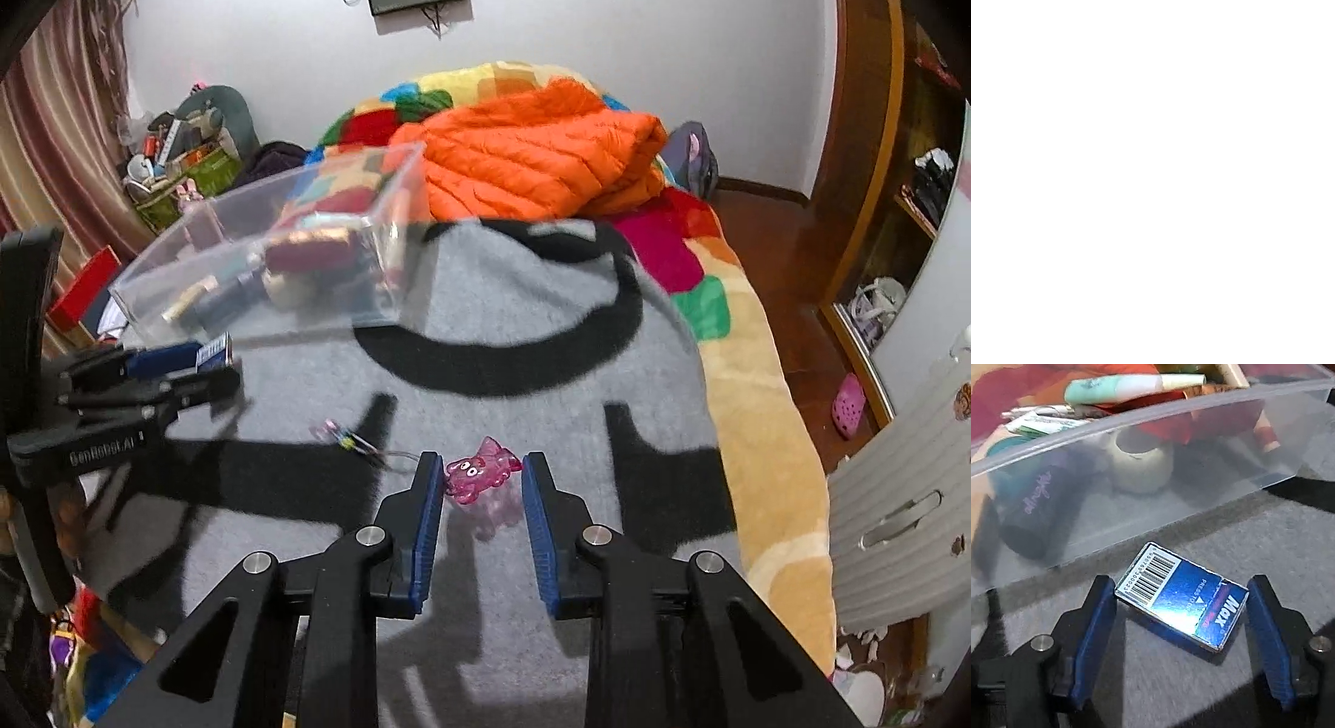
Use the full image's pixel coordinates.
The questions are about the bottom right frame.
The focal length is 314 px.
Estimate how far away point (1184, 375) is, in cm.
20.4
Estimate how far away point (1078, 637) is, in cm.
8.0
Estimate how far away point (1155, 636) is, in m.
0.125
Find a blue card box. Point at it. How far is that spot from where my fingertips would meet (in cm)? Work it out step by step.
Where the fingertips would meet: pixel (1182, 585), depth ≈ 13.1 cm
Blue card box: pixel (1183, 599), depth ≈ 11.4 cm
Ahead = object depth - fingertip depth = 11.4 - 13.1 = -1.7 cm
Right of the fingertips ≈ 0.1 cm
Down from the fingertips ≈ 0.1 cm
Straight-line distance = √(ahead² + right² + down²) = √((-1.7)² + 0.1² + 0.1²) = 1.7 cm
